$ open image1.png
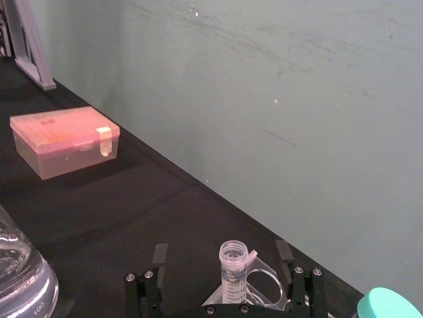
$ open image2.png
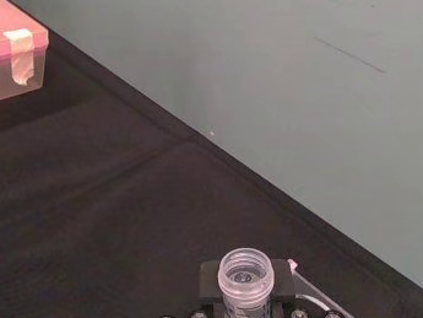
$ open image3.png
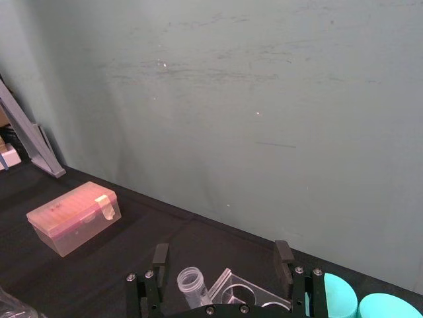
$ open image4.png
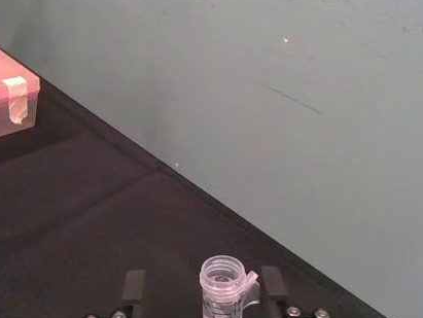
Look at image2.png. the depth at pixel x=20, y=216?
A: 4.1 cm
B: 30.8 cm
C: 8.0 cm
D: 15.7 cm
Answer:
B: 30.8 cm
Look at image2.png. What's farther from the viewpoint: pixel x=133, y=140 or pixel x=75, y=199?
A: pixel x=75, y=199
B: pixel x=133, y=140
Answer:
B: pixel x=133, y=140
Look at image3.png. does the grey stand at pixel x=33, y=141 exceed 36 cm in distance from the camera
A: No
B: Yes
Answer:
B: Yes
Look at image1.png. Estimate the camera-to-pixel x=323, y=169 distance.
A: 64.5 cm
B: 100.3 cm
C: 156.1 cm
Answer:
A: 64.5 cm
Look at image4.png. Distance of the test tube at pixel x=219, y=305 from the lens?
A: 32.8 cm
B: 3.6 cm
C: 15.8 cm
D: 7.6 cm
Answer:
C: 15.8 cm
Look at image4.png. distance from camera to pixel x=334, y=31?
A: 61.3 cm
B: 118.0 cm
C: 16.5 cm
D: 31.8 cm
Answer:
A: 61.3 cm
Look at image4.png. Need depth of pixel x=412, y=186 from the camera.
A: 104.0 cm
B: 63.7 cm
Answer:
B: 63.7 cm
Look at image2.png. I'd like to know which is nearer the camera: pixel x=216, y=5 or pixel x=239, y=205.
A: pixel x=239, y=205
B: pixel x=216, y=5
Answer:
A: pixel x=239, y=205
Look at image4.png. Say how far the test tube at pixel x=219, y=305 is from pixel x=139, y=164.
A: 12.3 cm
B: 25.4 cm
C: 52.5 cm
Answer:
B: 25.4 cm
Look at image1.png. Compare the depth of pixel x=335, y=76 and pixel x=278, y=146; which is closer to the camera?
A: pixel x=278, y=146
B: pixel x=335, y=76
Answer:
B: pixel x=335, y=76
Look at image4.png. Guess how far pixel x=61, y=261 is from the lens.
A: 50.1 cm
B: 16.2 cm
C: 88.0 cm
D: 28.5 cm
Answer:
D: 28.5 cm
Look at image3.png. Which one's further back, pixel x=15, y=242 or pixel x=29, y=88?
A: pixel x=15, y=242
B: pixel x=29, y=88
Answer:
B: pixel x=29, y=88
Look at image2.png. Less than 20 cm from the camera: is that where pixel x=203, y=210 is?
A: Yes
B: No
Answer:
B: No
